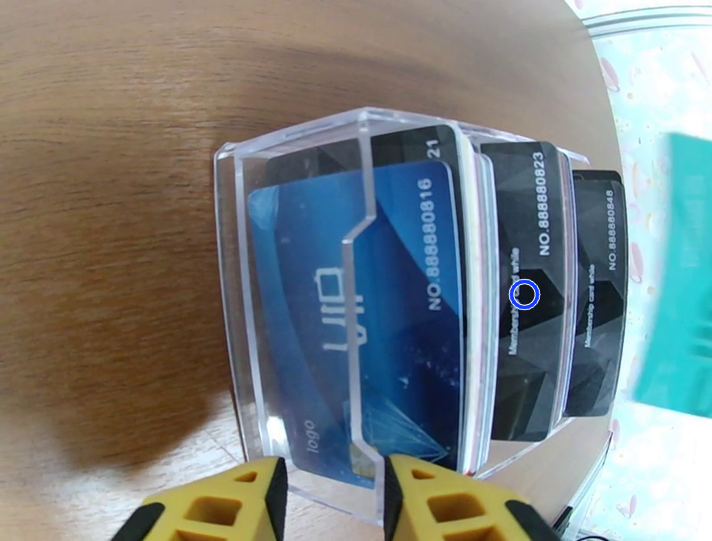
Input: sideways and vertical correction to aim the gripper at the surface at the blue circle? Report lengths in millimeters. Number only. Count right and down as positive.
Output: 42, -44
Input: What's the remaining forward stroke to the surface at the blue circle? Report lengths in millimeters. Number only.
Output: 13
